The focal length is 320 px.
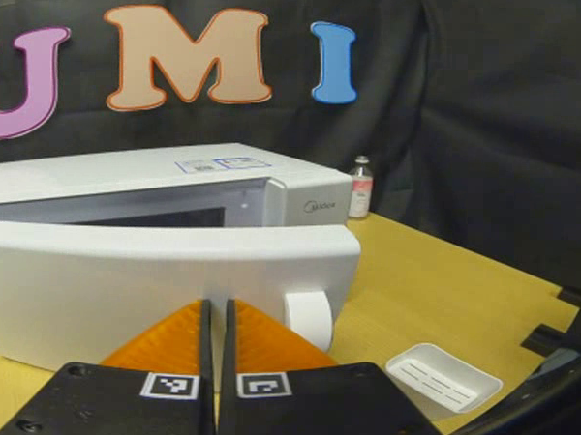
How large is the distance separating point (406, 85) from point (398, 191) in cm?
38.9

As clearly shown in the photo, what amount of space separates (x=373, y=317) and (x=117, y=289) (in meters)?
0.346

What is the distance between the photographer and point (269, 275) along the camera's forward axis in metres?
0.151

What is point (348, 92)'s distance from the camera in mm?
752

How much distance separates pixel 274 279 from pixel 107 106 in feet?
1.834

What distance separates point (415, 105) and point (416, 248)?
1.830 feet

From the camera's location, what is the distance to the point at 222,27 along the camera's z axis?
528mm

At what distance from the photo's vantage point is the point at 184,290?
0.143m

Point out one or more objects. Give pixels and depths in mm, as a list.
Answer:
- wooden table (434, 291): 452 mm
- white rounded handle (310, 319): 153 mm

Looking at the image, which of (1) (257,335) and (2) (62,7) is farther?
(2) (62,7)

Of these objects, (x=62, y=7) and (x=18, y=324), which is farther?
(x=62, y=7)

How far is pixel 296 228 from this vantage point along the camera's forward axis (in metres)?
0.168

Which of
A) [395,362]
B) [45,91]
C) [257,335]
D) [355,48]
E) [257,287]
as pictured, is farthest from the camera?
[355,48]

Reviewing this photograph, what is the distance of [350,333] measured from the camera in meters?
0.359

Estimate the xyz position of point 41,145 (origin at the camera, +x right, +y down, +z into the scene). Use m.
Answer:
(-0.488, -0.160, 0.449)

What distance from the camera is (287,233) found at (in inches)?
6.34

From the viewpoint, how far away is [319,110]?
0.740 metres

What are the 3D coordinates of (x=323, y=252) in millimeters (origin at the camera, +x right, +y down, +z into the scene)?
(17, 20, 154)
